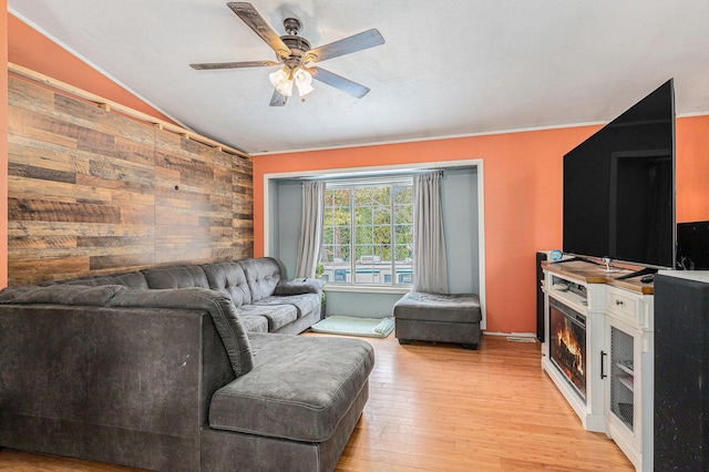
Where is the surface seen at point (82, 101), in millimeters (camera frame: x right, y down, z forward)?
(-2316, -1146, 2816)

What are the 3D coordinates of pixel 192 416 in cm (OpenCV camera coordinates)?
(-76, 84, 154)

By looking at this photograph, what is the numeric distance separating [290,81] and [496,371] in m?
2.95

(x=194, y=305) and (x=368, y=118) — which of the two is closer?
(x=194, y=305)

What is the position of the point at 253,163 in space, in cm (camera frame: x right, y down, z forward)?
(-155, -111, 507)

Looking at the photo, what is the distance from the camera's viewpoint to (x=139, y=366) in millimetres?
1599

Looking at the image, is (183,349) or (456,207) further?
(456,207)

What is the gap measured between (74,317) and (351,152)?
3625 millimetres

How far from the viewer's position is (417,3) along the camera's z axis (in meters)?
2.25

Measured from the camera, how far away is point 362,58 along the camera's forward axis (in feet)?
9.29

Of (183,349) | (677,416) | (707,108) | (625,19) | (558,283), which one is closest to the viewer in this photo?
(677,416)

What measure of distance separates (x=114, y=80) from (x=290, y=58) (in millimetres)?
2304

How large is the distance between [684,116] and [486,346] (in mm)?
3182

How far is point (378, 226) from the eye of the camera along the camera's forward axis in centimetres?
488

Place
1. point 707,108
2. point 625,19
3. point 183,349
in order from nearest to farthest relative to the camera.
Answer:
1. point 183,349
2. point 625,19
3. point 707,108

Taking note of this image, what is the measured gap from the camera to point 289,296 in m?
4.36

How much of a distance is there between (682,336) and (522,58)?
110 inches

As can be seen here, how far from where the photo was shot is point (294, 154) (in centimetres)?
488

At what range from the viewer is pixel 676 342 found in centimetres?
61

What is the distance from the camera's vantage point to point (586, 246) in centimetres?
255

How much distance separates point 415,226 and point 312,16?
2.83m

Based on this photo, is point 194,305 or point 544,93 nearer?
point 194,305

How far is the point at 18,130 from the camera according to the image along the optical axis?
228 centimetres
